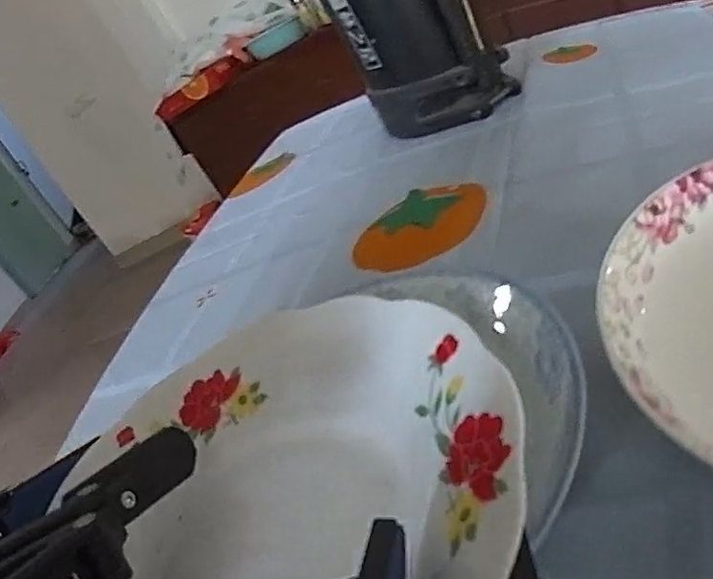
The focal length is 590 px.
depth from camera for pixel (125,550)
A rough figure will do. approx. 7 in
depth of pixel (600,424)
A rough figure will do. approx. 7 in
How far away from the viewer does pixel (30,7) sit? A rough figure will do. approx. 110 in
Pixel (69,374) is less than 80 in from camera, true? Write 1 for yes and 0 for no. 0
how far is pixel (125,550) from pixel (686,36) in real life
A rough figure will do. approx. 21 in
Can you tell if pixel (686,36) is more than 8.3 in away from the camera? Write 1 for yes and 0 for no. 1
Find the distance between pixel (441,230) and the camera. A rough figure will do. approx. 13 in
